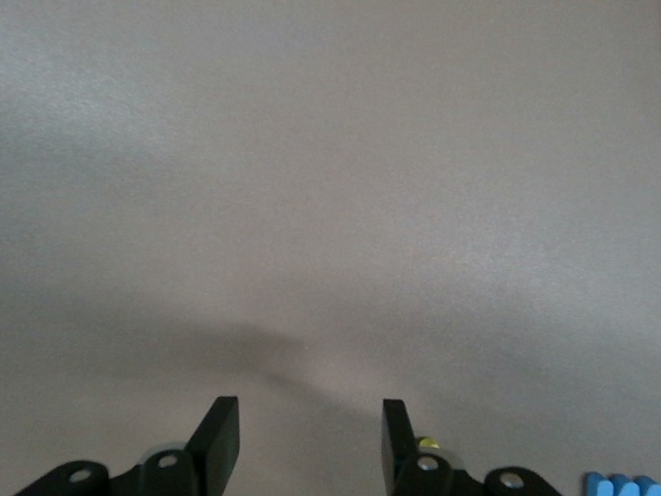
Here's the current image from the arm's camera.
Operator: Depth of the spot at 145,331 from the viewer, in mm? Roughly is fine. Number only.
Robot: 201
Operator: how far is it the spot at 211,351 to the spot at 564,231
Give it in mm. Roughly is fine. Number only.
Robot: 178
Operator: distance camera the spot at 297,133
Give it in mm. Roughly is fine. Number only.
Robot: 203
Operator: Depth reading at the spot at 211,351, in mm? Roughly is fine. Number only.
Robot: 205
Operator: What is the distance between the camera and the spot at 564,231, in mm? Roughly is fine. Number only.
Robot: 221
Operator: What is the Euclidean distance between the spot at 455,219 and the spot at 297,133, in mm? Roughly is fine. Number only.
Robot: 83
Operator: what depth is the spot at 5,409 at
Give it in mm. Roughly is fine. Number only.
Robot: 196
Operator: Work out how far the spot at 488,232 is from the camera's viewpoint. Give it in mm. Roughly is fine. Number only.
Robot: 216
